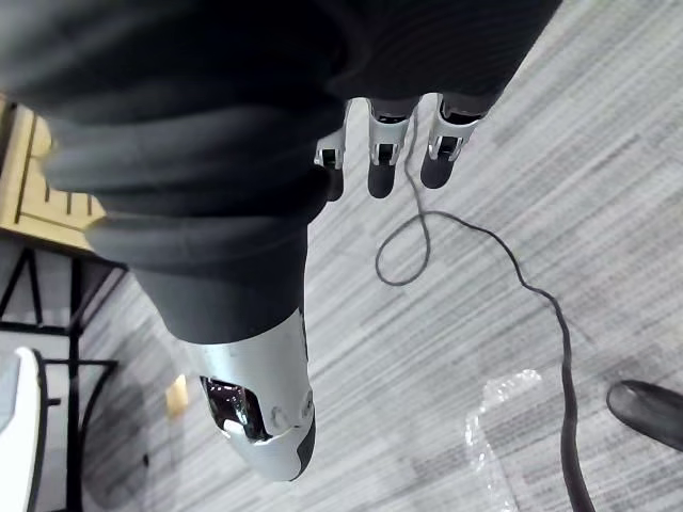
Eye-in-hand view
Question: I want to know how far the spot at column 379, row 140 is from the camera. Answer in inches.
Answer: About 6.8 in

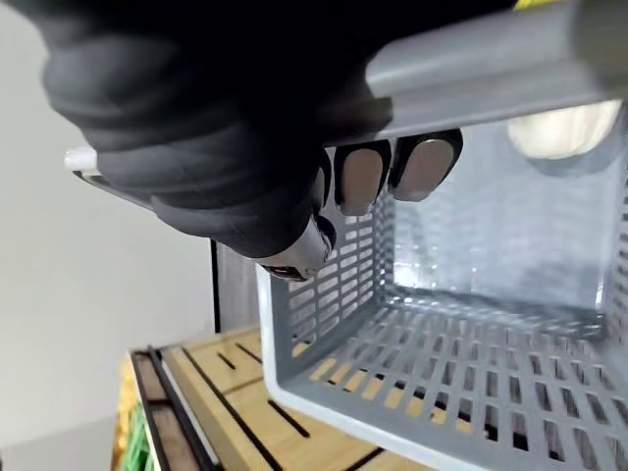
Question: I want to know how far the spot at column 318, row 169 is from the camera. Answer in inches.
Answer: About 3.3 in

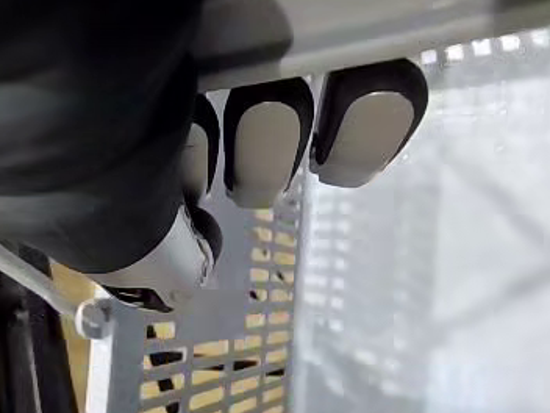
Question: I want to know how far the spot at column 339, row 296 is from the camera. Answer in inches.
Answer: About 13.3 in

